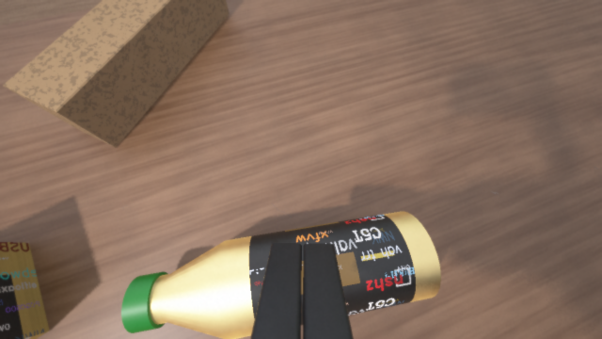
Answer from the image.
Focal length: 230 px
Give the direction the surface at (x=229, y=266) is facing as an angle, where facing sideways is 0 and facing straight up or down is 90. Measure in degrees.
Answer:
64 degrees
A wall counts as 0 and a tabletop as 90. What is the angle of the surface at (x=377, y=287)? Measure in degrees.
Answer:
64 degrees
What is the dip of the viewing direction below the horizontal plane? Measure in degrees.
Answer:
70 degrees
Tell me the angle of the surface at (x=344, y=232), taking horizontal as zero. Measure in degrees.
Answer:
46 degrees
